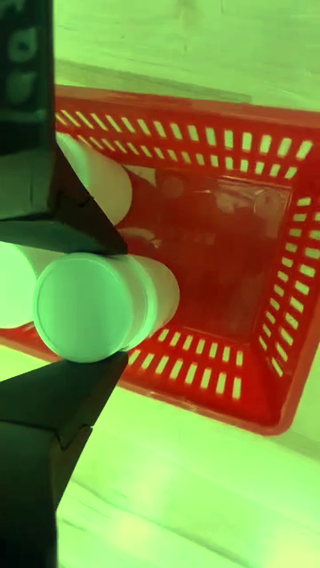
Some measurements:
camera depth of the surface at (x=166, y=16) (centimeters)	14.7
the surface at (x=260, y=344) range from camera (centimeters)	14.8
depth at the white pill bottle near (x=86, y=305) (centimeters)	8.7
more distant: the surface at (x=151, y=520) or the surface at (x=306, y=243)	surface at (x=151, y=520)
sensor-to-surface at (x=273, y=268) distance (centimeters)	15.0
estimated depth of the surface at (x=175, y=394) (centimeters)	12.9
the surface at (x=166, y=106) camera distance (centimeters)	11.1
